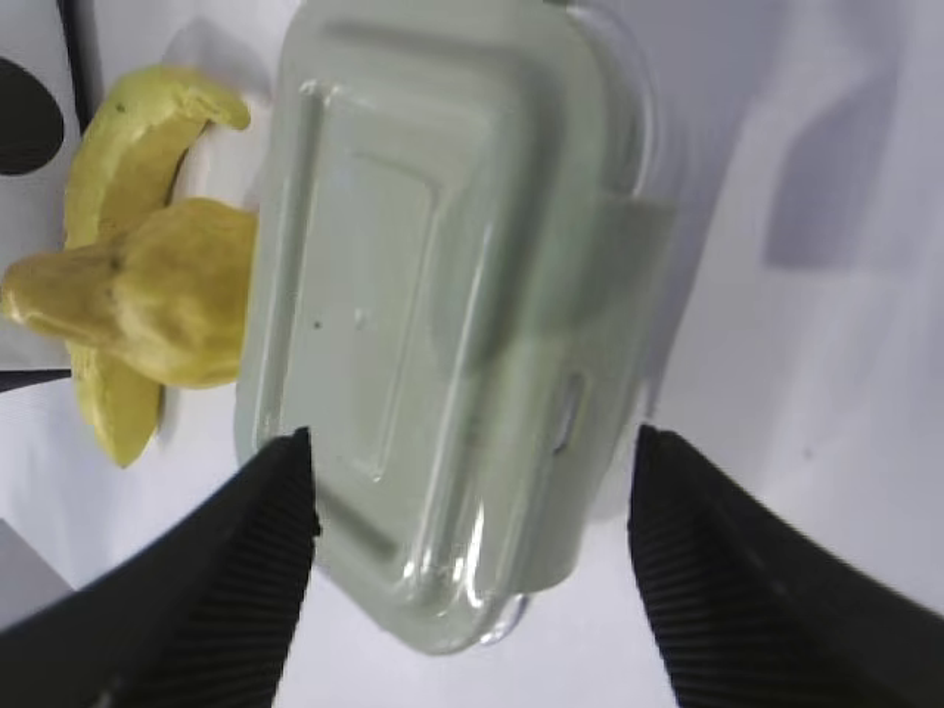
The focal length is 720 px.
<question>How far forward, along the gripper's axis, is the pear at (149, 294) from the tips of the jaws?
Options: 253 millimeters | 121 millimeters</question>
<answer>121 millimeters</answer>
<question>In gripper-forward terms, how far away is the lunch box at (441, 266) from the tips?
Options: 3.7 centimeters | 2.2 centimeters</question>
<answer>3.7 centimeters</answer>
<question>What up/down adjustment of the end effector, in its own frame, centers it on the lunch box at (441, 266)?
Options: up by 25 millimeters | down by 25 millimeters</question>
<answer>up by 25 millimeters</answer>
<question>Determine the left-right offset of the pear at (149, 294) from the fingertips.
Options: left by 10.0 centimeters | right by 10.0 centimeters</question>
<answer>left by 10.0 centimeters</answer>
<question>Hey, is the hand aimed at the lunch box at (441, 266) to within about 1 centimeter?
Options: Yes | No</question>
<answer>No</answer>
